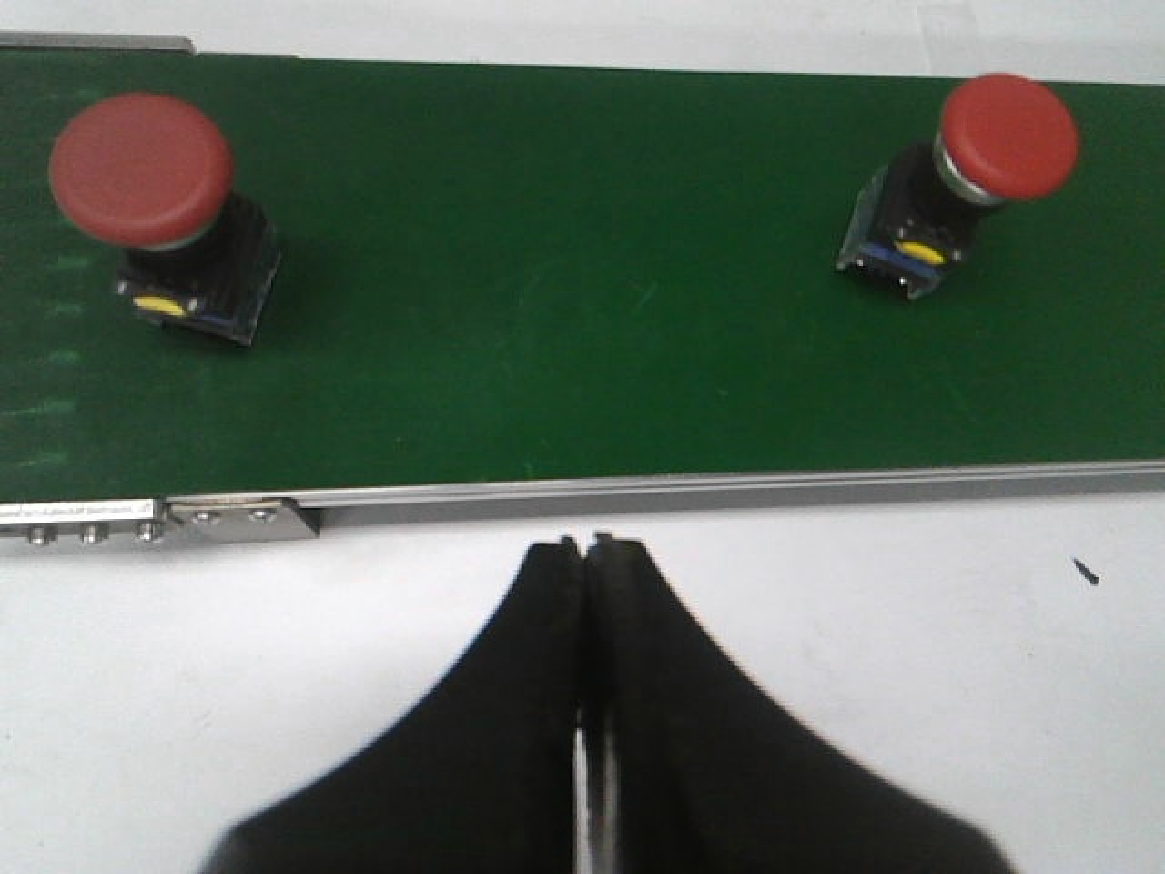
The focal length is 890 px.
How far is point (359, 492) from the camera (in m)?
0.263
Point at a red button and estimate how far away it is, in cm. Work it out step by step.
Location: (139, 168)
Edge pixels: (141, 93), (141, 246)
Span in pixels = 246 - 93 = 153 px
True span ~ 3.6 cm
Depth = focal length * true span / span in pixels = 890 * 3.6 / 153 = 20.9 cm
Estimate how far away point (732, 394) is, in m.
0.285
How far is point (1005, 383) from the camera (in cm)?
29.9
